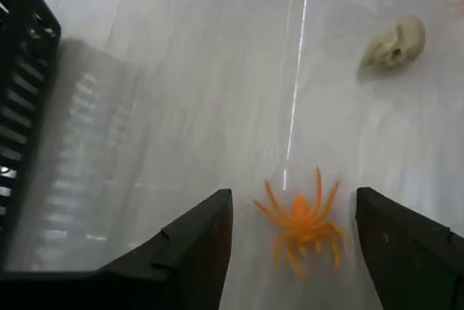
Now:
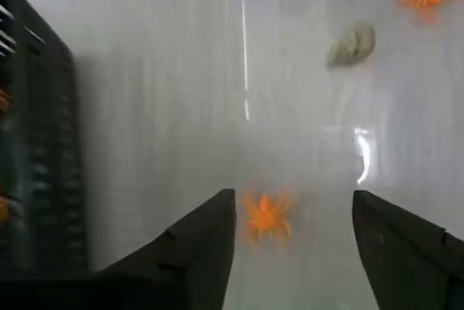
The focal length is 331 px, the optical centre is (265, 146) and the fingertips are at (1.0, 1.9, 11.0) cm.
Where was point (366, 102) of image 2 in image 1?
[408, 119]
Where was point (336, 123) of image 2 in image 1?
[361, 146]
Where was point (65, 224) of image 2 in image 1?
out of view
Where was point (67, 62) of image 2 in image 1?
[52, 32]
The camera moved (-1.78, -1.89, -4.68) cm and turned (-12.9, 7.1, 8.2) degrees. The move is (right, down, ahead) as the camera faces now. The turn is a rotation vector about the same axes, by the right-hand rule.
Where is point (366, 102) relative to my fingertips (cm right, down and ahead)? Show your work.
Match in image 1: (408, 119)
Lens distortion: small
Without the rotation = (408, 119) rotated by (12.9, -7.1, -8.2) degrees = (357, 27)
Parallax in y = 27 - 102 = -75 px
Pixels from centre = 27 - 146 = -119 px
Depth = (focal length * move down - pixels from centre * move ahead) / parallax = (331 * (-1.89) - (-119) * (-4.68)) / (-75) = (-625.59 - 556.92) / (-75) = -1182.51 / (-75) = 15.8 cm
Right of the camera = (x - centre x) * depth / focal length = (366 - 265) * 15.8 / 331 = 4.8 cm
Down from the camera = (y - centre y) * depth / focal length = (102 - 146) * 15.8 / 331 = -2.1 cm
Offset = (right, down, depth) - fingertips = (4.8, -2.1, 15.8) - (1.0, 1.9, 11.0) = (3.8, -4.0, 4.8) cm
Would closing now pinch that exact spot? no
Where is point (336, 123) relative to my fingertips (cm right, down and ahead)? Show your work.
Match in image 1: (361, 146)
Lens distortion: small
Without the rotation = (361, 146) rotated by (12.9, -7.1, -8.2) degrees = (314, 60)
Parallax in y = 60 - 123 = -63 px
Pixels from centre = 60 - 146 = -86 px
Depth = (focal length * move down - pixels from centre * move ahead) / parallax = (331 * (-1.89) - (-86) * (-4.68)) / (-63) = (-625.59 - 402.48) / (-63) = -1028.07 / (-63) = 16.3 cm
Right of the camera = (x - centre x) * depth / focal length = (336 - 265) * 16.3 / 331 = 3.5 cm
Down from the camera = (y - centre y) * depth / focal length = (123 - 146) * 16.3 / 331 = -1.1 cm
Offset = (right, down, depth) - fingertips = (3.5, -1.1, 16.3) - (1.0, 1.9, 11.0) = (2.5, -3.0, 5.3) cm
Would closing now pinch that exact spot? no
